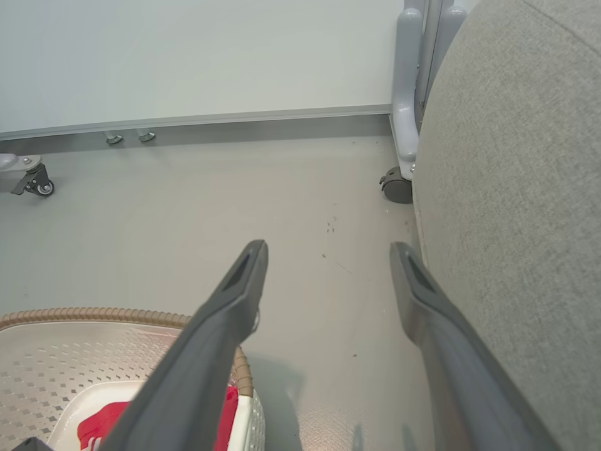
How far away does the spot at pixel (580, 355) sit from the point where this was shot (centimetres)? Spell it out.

Ten centimetres

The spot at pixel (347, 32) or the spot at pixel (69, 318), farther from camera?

The spot at pixel (347, 32)

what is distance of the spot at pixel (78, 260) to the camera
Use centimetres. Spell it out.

Fifty-four centimetres

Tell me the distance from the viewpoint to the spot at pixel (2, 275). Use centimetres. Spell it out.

Fifty-four centimetres

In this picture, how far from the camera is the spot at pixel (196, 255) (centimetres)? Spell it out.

Fifty-one centimetres

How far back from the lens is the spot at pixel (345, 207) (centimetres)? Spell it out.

Fifty-three centimetres

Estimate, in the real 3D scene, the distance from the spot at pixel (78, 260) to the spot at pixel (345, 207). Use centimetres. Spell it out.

Forty-seven centimetres

